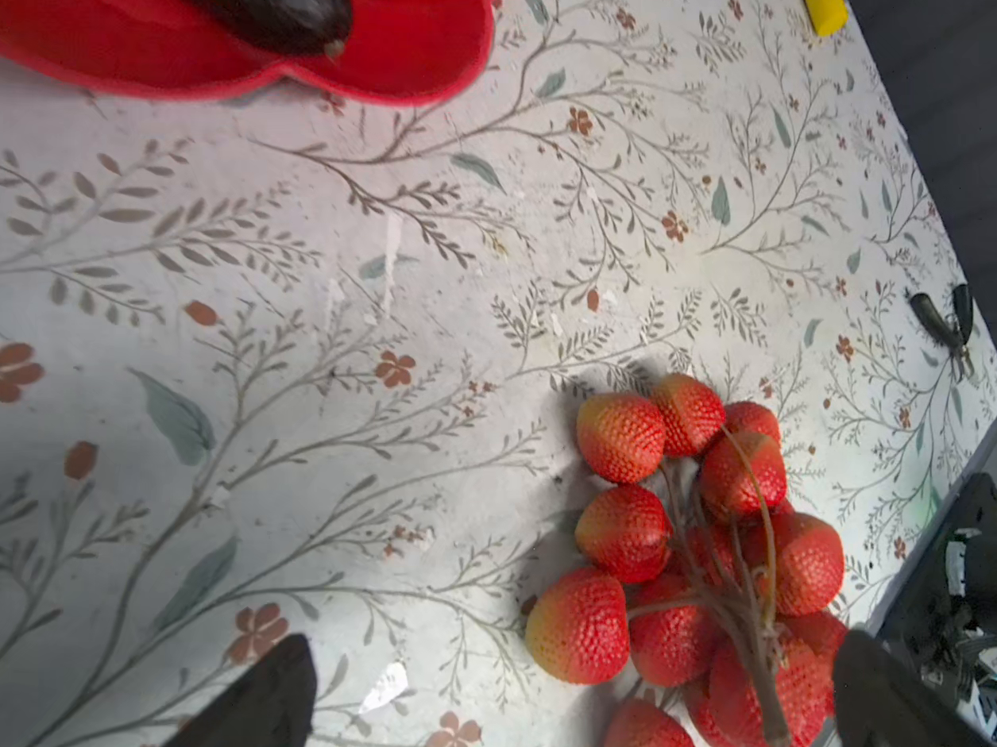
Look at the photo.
tool-frame up/down offset to the strawberry seen at (648, 745): down 0.12 m
forward reach from the gripper tips to the strawberry seen at (648, 745): 0.05 m
